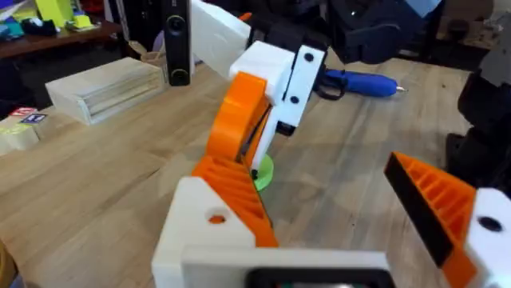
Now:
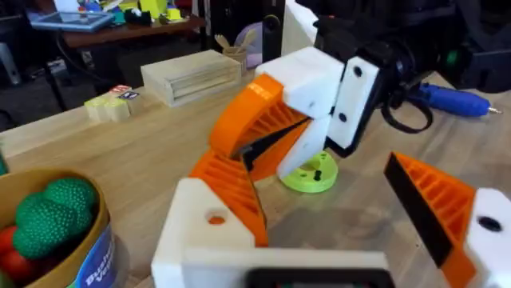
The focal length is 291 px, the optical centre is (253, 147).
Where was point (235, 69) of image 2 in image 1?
[156, 75]
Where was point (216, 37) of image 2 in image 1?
[130, 43]
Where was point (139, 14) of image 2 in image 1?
[40, 23]
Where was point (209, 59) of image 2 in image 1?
[126, 68]
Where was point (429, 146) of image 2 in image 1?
[352, 129]
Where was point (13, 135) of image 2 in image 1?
out of view
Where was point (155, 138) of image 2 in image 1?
[73, 162]
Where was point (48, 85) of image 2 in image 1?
out of view
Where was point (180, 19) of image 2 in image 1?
[91, 26]
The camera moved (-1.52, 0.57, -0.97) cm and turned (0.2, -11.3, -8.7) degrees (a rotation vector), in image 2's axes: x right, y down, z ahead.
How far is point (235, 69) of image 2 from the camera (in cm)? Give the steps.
In image 1: (156, 75)
Lens distortion: small
With the camera's turn undone = (156, 75) rotated by (-0.2, 11.3, 8.7) degrees = (228, 70)
Parallax in x = 228 - 235 = -7 px, too small to triangulate
Estimated depth ≈ 66.9 cm
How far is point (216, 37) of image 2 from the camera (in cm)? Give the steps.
In image 1: (130, 43)
Lens distortion: small
With the camera's turn undone = (130, 43) rotated by (-0.2, 11.3, 8.7) degrees = (209, 38)
Parallax in x = 209 - 216 = -7 px, too small to triangulate
Estimated depth ≈ 65.5 cm
